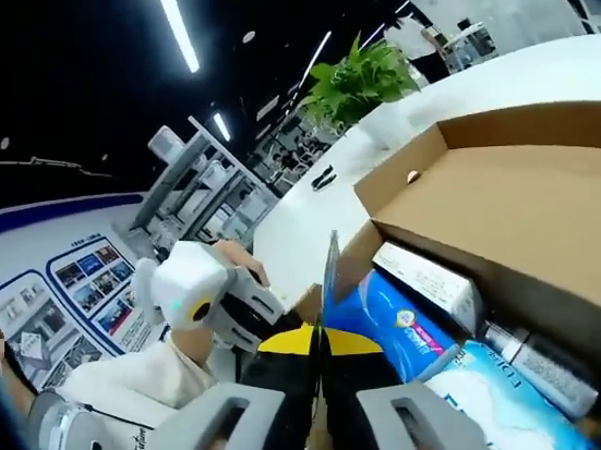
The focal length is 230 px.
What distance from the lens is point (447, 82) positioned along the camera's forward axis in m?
0.678

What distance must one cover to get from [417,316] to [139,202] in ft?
11.999

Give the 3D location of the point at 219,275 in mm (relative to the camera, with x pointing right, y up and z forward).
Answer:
(-68, -42, 183)

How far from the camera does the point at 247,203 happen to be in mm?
2430

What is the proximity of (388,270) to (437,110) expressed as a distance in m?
0.635

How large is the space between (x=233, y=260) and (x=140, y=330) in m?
1.776

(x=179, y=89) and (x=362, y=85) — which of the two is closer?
(x=362, y=85)

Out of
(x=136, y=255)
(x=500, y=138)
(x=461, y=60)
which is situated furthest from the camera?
(x=461, y=60)

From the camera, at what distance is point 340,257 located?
0.780 feet

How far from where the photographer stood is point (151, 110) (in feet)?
7.049

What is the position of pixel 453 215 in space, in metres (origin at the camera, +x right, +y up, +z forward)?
(0.116, 0.008, 0.148)

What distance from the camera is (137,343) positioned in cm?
120.2

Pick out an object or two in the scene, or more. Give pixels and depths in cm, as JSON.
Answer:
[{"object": "open shoe box", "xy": [489, 194], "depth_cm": 13.3}]

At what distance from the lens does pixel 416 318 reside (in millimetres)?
147

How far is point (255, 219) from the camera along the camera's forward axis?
2.453 m

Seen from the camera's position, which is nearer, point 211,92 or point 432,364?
point 432,364

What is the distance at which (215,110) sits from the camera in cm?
354.9

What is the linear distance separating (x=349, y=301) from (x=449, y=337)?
0.389 ft
